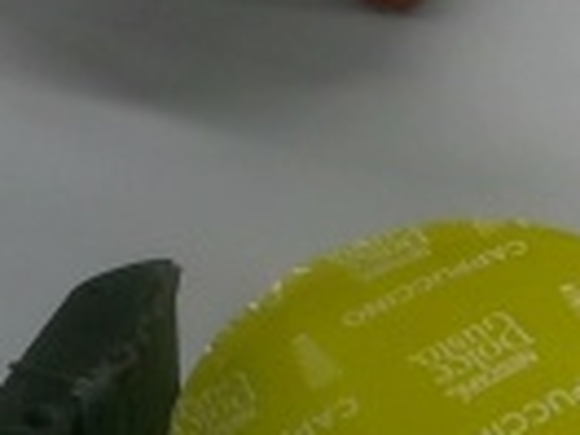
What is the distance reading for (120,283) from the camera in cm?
9.4

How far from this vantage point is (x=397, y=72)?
17.6cm

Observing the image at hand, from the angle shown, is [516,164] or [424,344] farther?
[516,164]

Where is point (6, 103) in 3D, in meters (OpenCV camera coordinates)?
(-0.052, -0.021, 0.181)

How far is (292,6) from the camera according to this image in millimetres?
190

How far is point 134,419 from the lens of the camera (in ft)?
0.266

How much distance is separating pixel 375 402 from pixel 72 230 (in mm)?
93

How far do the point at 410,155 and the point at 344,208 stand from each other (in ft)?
0.051

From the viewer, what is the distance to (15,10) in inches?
7.76

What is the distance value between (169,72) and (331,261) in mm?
97

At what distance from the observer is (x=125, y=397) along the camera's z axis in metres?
0.079

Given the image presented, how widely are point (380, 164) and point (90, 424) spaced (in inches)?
3.93

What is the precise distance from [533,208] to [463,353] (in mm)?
78

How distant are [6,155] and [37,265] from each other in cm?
2.6

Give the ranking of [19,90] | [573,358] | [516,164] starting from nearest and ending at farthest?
[573,358] → [516,164] → [19,90]

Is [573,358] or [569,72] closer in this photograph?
[573,358]

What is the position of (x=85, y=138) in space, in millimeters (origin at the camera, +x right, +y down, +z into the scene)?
(-36, -14, 173)

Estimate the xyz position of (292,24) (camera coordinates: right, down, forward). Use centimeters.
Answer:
(0.1, -3.7, 18.7)

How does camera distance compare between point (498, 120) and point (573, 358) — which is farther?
point (498, 120)

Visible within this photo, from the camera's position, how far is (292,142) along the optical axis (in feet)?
0.550

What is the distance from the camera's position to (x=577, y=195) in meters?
0.155

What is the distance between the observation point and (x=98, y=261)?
156 millimetres

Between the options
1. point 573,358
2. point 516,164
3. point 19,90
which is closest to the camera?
point 573,358
